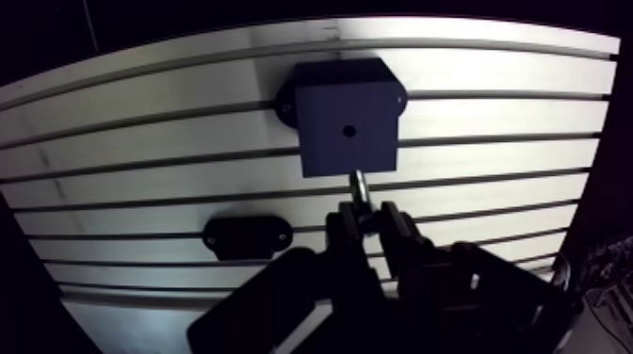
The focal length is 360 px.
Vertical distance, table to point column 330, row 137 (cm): 7.0
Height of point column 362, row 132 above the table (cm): 6.9
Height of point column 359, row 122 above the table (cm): 6.9
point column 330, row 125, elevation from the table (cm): 7.0
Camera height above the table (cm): 30.8
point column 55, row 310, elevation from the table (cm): 2.7
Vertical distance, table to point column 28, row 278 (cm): 3.1
